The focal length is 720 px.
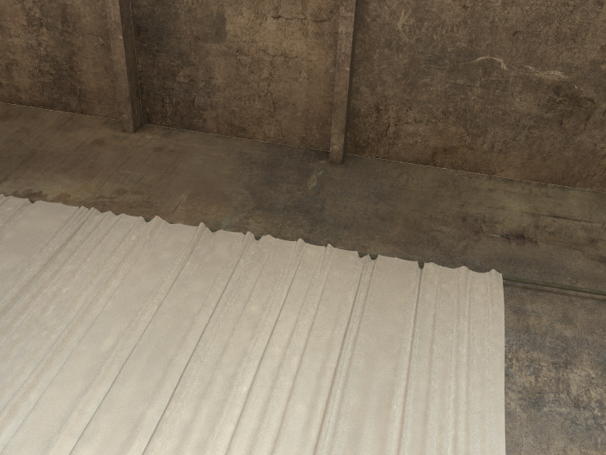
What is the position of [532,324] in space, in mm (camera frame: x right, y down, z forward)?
(2566, 1062, 7860)

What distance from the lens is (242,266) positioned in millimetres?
8272

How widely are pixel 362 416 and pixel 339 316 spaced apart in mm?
1466

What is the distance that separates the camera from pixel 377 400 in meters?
6.49

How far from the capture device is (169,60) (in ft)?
36.5

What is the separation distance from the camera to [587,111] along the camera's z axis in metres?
10.2

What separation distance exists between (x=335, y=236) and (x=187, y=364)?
3045 mm

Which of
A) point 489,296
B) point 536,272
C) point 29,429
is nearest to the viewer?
point 29,429

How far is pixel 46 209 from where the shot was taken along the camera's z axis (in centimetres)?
908

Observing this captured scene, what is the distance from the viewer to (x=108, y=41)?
36.7 feet

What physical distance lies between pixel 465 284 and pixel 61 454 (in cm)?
465

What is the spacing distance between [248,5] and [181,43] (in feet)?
3.83

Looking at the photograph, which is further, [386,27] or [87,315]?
[386,27]

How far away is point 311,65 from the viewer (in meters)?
10.7

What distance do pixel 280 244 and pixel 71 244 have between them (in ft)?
7.78

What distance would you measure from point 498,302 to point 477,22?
159 inches

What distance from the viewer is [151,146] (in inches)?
437

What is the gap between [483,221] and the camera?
9.74m

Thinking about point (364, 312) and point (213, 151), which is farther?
point (213, 151)

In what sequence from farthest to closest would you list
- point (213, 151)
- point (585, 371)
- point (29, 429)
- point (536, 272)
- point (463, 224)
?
1. point (213, 151)
2. point (463, 224)
3. point (536, 272)
4. point (585, 371)
5. point (29, 429)

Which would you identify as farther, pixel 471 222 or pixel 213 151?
pixel 213 151

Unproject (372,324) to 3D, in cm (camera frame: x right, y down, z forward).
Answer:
(72, 101, 748)

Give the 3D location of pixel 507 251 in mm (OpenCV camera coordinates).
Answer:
(2607, 295, 9139)
